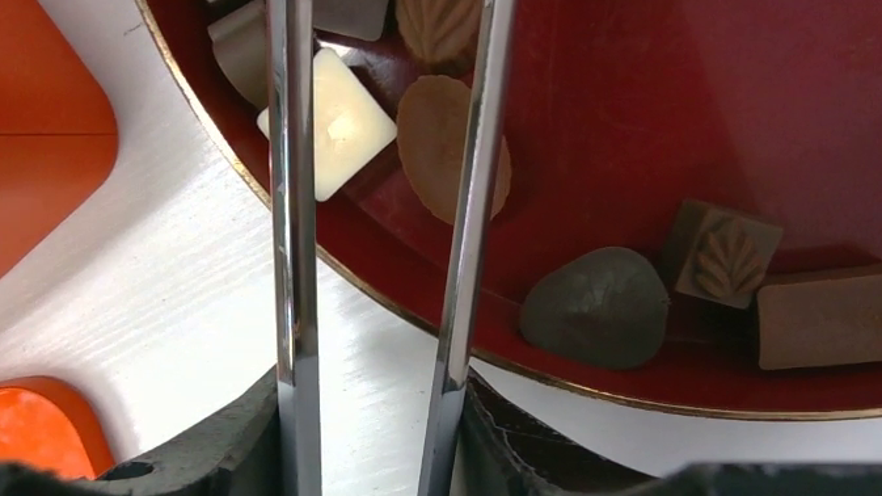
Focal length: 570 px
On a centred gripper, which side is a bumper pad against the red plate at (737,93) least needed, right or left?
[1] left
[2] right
1
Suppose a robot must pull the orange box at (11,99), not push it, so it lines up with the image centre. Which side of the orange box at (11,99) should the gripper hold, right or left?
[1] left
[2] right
2
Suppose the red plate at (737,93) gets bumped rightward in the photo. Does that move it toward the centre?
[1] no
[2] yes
1
